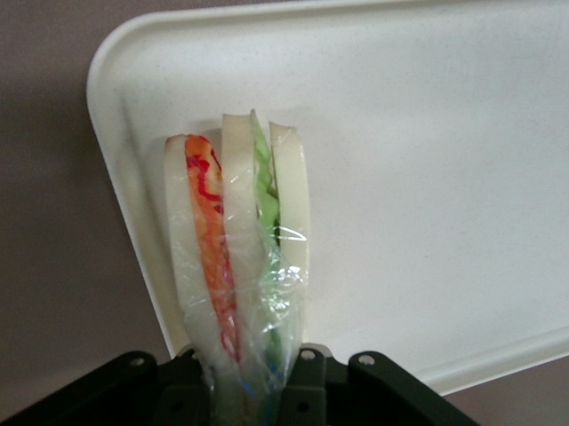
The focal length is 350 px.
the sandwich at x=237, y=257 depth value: 4.3 in.
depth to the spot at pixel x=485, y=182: 8.3 in.
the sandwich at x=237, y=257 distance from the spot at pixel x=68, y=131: 3.9 in.
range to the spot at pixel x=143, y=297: 7.3 in.
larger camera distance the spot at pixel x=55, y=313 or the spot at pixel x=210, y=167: The spot at pixel x=55, y=313.
